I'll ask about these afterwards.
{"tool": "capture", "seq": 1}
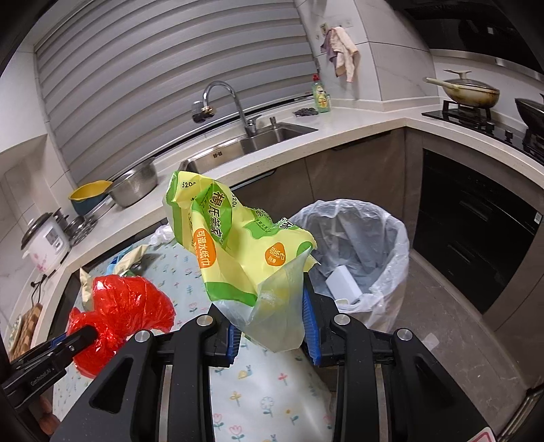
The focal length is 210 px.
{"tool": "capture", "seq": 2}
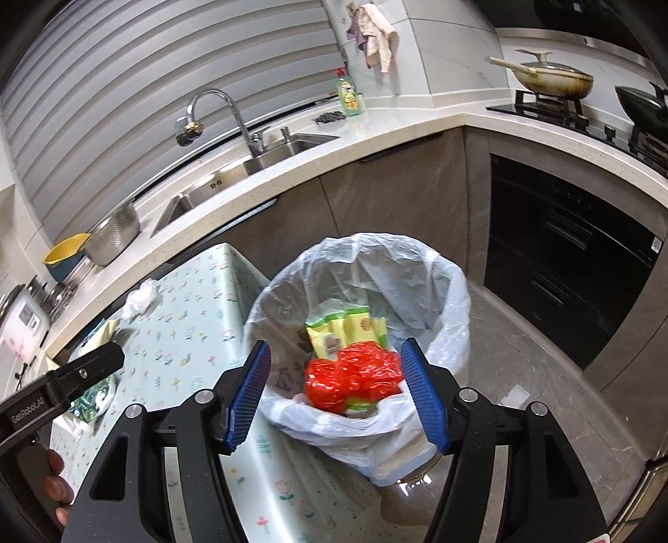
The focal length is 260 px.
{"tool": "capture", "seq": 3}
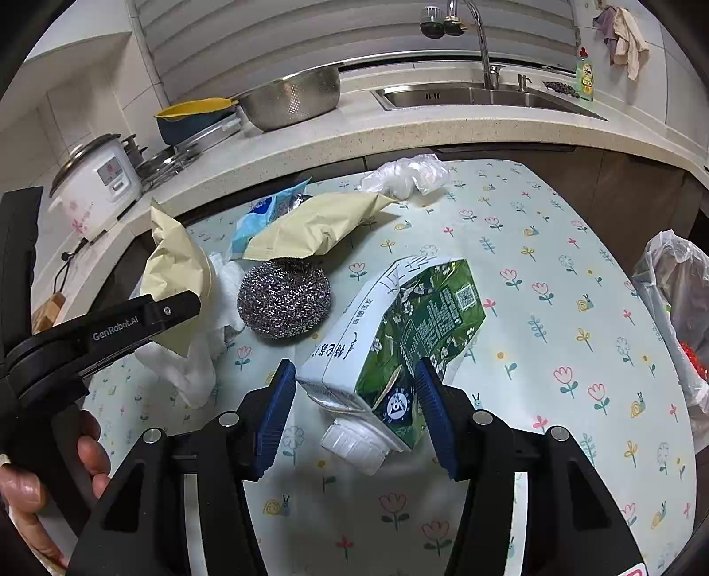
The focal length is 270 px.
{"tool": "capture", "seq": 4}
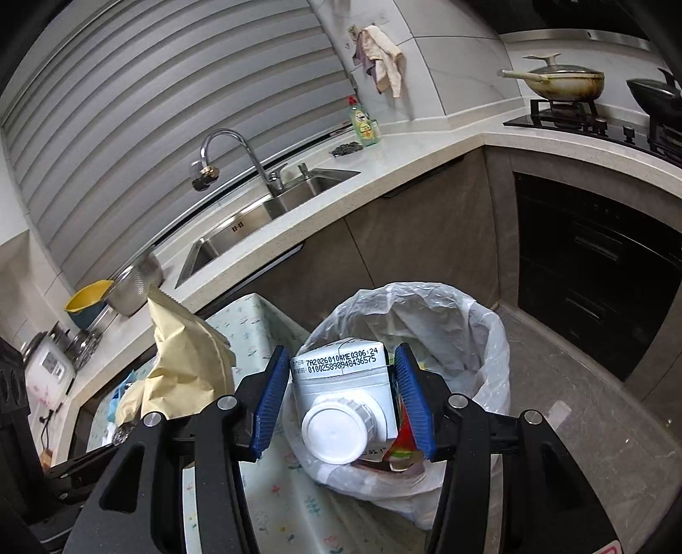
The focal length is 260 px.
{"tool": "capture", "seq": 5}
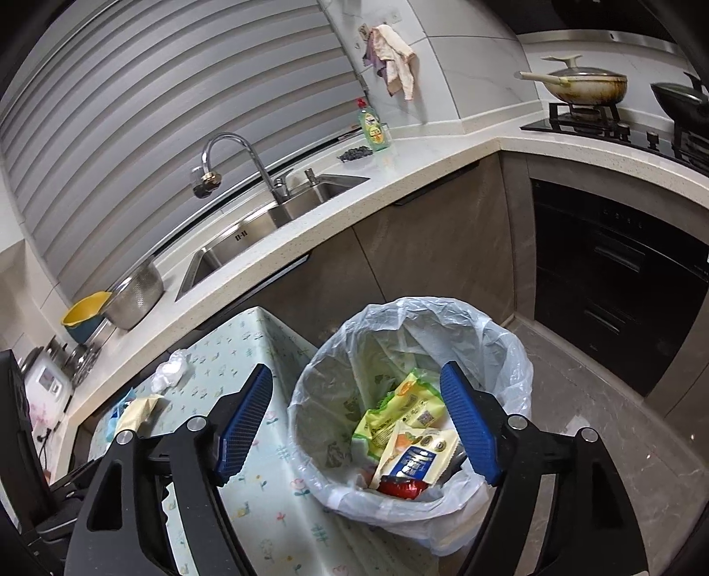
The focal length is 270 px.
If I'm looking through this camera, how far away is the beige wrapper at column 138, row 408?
That's 33.5 cm.
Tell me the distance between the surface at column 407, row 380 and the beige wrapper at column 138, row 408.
Somewhere around 46.7 cm.
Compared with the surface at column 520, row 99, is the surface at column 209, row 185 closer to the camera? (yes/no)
yes
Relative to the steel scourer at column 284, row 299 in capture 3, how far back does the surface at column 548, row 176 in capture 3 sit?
The surface at column 548, row 176 in capture 3 is farther by 19.1 cm.
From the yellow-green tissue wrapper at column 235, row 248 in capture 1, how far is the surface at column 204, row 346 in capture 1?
Best guess: 5.3 cm.
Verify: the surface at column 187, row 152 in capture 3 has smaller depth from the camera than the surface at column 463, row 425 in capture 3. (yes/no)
no
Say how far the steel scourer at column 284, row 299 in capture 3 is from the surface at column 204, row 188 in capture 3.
roughly 34.2 cm
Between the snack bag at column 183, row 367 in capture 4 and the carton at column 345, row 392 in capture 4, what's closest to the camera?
The carton is in front.
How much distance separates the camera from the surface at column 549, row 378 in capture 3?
14.4 cm or so.
